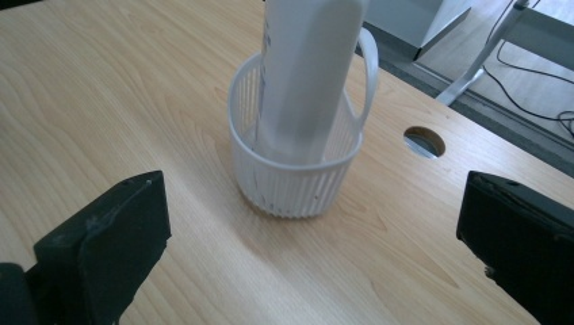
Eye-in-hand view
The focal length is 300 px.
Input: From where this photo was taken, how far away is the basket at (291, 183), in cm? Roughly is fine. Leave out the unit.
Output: 22
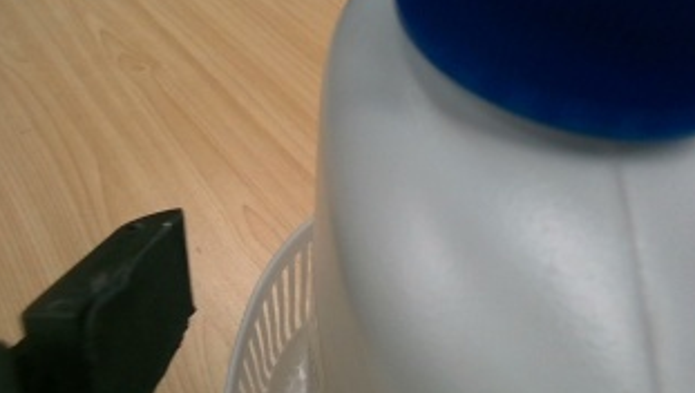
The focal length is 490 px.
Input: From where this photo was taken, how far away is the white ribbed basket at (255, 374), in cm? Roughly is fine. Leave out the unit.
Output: 17
